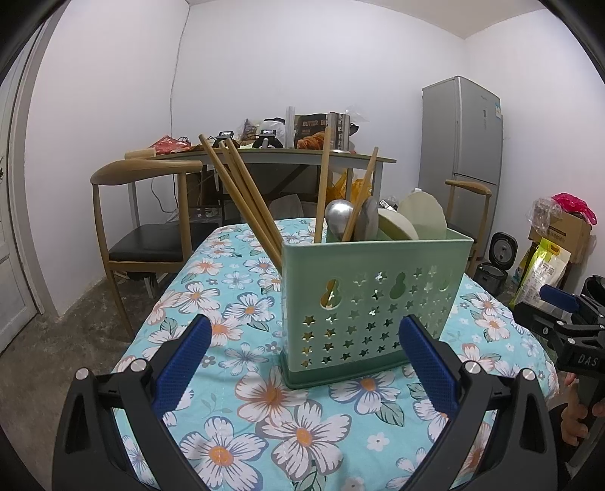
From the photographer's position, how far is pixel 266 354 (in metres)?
0.231

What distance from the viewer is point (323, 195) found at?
21.5 cm

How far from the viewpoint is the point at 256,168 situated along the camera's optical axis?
1777 millimetres

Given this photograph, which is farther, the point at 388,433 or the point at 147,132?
the point at 147,132

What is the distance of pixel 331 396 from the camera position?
0.595 ft

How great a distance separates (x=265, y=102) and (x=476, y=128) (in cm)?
189.8

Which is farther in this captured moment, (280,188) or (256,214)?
(280,188)

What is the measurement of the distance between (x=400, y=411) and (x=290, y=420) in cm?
9.8

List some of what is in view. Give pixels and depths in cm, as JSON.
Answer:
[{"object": "floral desk", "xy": [235, 332], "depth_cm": 25.8}, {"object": "metal spoon", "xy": [338, 215], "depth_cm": 21.2}, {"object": "caddy", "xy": [373, 298], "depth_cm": 17.9}]

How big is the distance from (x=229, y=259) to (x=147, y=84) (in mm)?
2080

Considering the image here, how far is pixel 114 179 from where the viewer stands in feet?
1.514

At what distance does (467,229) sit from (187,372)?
2.185m

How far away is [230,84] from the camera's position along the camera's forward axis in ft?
5.586

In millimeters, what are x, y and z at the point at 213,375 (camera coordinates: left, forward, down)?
(87, 195, 118)

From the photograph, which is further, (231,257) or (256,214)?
(231,257)

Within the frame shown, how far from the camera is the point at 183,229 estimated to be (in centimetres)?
61.6

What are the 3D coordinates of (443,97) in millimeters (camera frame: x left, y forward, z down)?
(-1264, 1441, -1407)

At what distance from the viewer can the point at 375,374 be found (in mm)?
205
